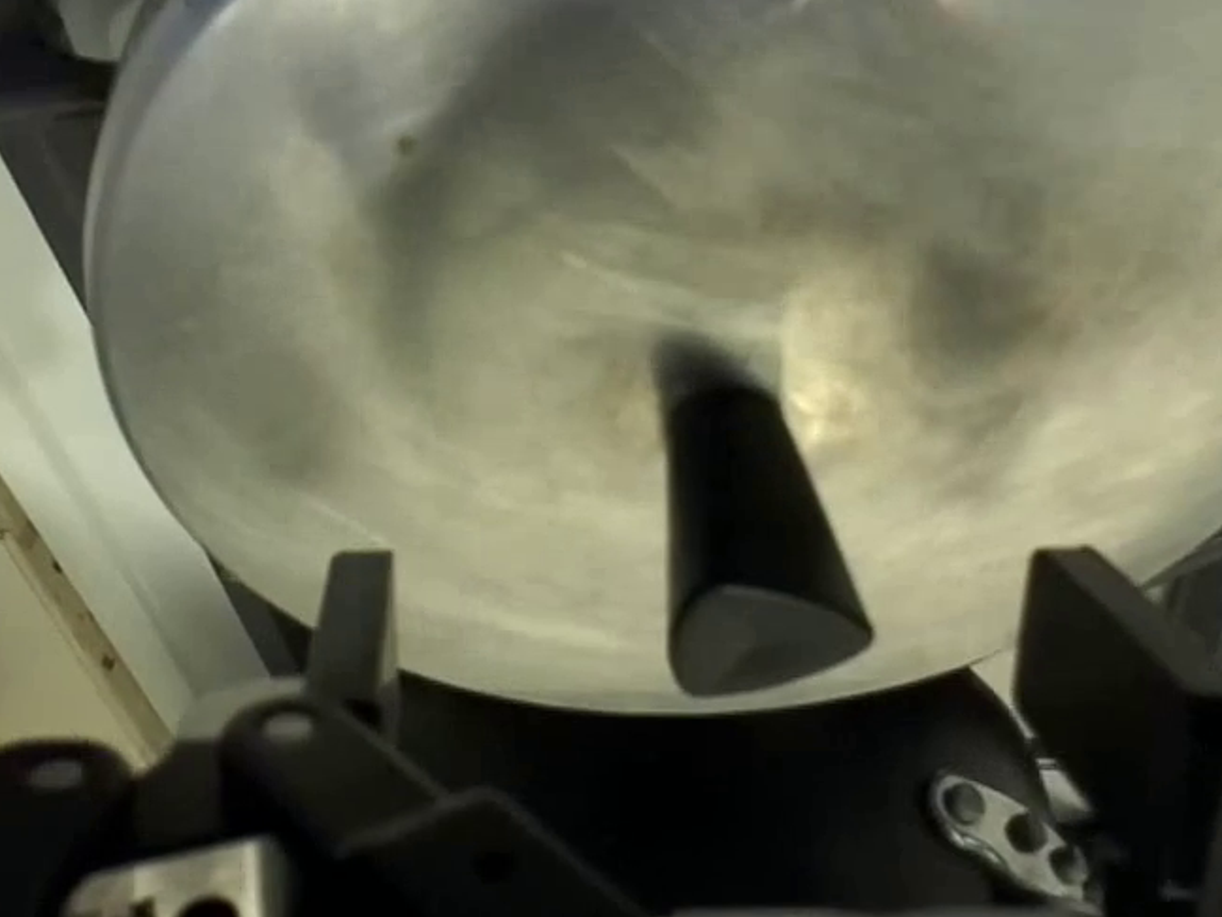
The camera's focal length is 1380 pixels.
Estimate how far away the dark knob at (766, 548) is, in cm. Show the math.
True span ≈ 3.4 cm
Edge pixels: (760, 386), (772, 686)
Apparent span = sqrt((772 - 760)^2 + (686 - 386)^2) = 300 px
Distance = focal length * true span / apparent span = 1380 * 3.4 / 300 = 15.6 cm
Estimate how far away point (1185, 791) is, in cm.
12.9
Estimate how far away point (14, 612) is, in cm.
38.7
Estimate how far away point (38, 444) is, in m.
0.34
